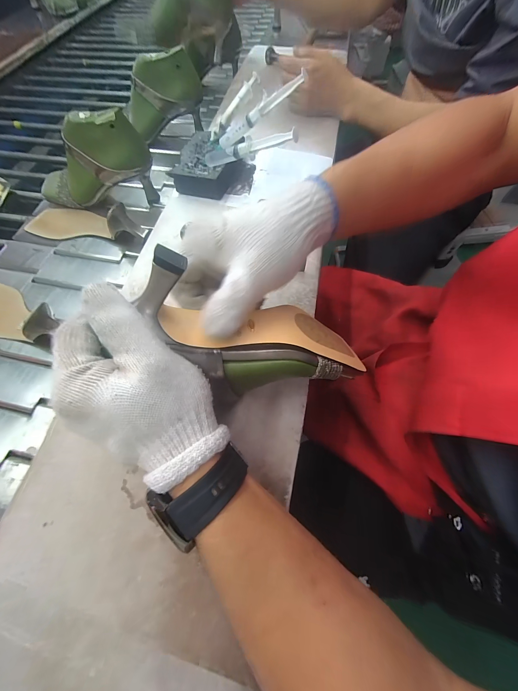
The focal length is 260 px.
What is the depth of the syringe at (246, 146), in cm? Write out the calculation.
Edge pixels: (204, 161), (297, 131)
Actual span across the view ≈ 13.3 cm
Span in the image = √((297 − 204)² + (161 − 131)²) = 98 px
Depth = focal length × actual span ÷ span in the image = 260 × 13.3 ÷ 98 = 35.3 cm
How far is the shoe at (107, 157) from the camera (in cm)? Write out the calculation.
Edge pixels: (42, 194), (159, 195)
Actual span across the view ≈ 20.2 cm
Span in the image = √((159 − 42)² + (195 − 194)²) = 117 px
Depth = focal length × actual span ÷ span in the image = 260 × 20.2 ÷ 117 = 44.9 cm
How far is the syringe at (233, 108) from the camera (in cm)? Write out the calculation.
Edge pixels: (256, 73), (211, 140)
Actual span across the view ≈ 12.9 cm
Span in the image = √((256 − 211)² + (140 − 73)²) = 81 px
Depth = focal length × actual span ÷ span in the image = 260 × 12.9 ÷ 81 = 41.4 cm
